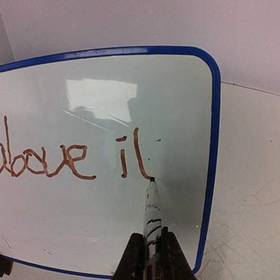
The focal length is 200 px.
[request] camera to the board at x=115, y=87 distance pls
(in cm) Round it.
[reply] About 13 centimetres
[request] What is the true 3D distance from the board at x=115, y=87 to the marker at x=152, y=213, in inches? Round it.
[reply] About 3 inches
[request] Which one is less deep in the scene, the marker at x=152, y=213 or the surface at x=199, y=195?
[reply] The marker at x=152, y=213
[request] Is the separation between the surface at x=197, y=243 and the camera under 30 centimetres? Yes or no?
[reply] Yes
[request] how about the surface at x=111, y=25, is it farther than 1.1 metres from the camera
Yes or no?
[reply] No
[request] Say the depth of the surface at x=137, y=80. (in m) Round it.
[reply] About 0.13 metres
